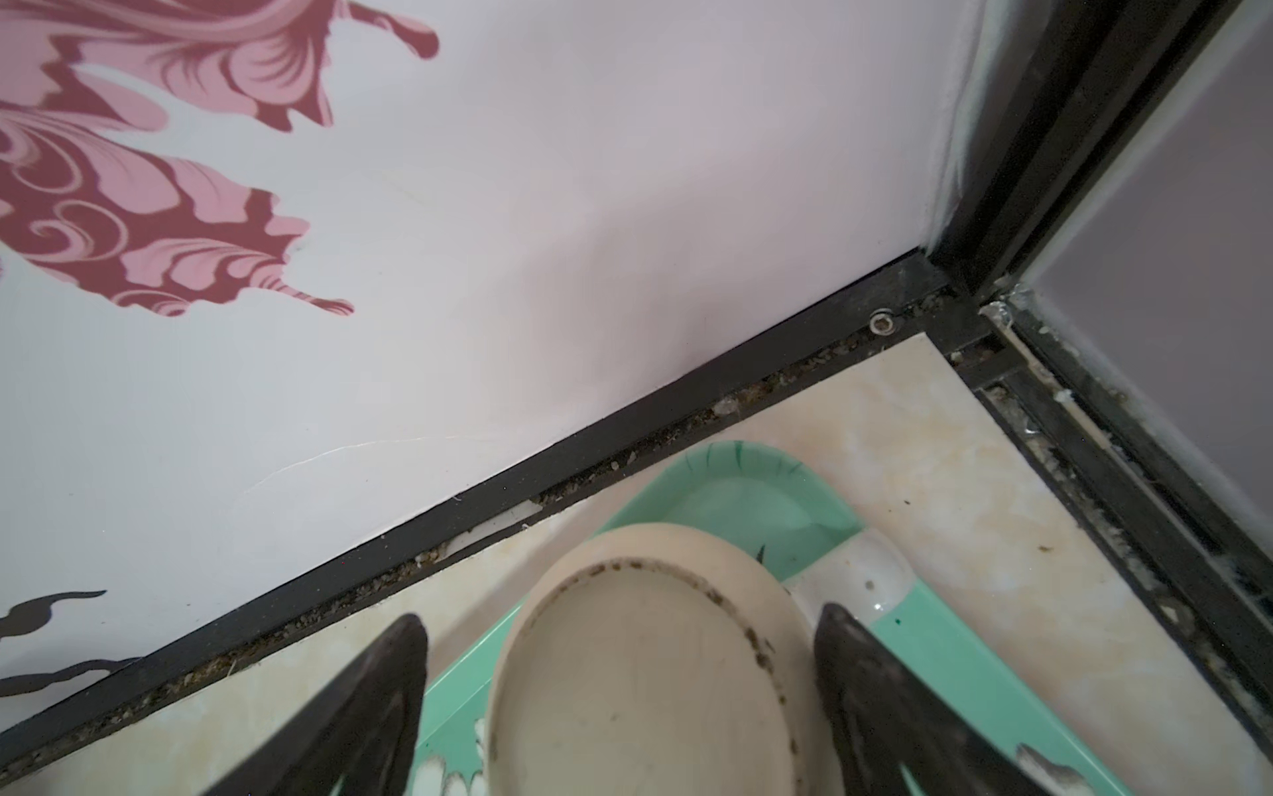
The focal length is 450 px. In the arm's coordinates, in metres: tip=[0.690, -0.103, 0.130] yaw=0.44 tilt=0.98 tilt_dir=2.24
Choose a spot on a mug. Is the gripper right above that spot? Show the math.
Mug: pixel (640, 688)
Going straight down, the gripper lands at: (623, 631)
Offset right in the picture ≈ 0.004 m
Offset up in the picture ≈ -0.011 m
Picture right, in the arm's axes = (cos(yaw), sin(yaw)) = (cos(0.44), sin(0.44)) = (0.905, 0.426)
Picture up, in the arm's axes = (-sin(yaw), cos(yaw)) = (-0.426, 0.905)
Move = offset right × picture right + offset up × picture up = 0.004 × (0.905, 0.426) + (-0.011) × (-0.426, 0.905) = (0.008, -0.008) m
Target = tip + move = (0.690, -0.103) + (0.008, -0.008) = (0.698, -0.111) m
Distance to move = √(0.008² + (-0.008)²) = 0.011 m
Lined up (within 0.02 m)? 0.011 < 0.02, so yes
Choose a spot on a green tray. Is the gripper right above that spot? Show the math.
Green tray: pixel (744, 483)
Going straight down, the gripper lands at: (623, 631)
Offset right in the picture ≈ 0.027 m
Offset up in the picture ≈ 0.051 m
Picture right, in the arm's axes = (cos(yaw), sin(yaw)) = (cos(0.44), sin(0.44)) = (0.905, 0.426)
Picture up, in the arm's axes = (-sin(yaw), cos(yaw)) = (-0.426, 0.905)
Move = offset right × picture right + offset up × picture up = 0.027 × (0.905, 0.426) + 0.051 × (-0.426, 0.905) = (0.003, 0.058) m
Target = tip + move = (0.690, -0.103) + (0.003, 0.058) = (0.693, -0.045) m
Distance to move = √(0.003² + 0.058²) = 0.058 m
Lined up (within 0.02 m)? 0.058 ≥ 0.02, so no
